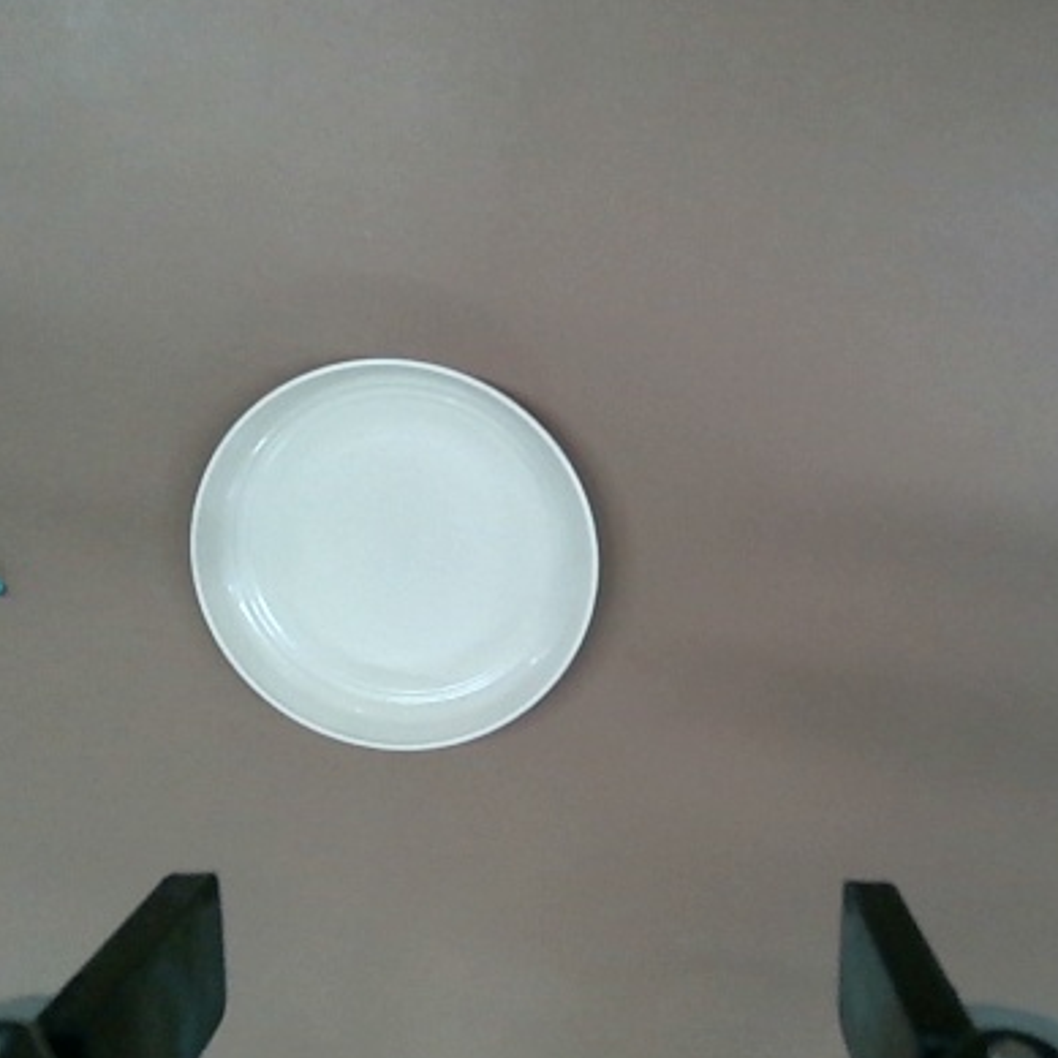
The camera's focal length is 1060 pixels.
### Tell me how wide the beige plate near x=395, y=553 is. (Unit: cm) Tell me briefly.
The beige plate near x=395, y=553 has a width of 20.0 cm.

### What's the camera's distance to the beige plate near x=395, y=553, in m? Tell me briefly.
The z-distance from the camera to the beige plate near x=395, y=553 is 0.530 m.

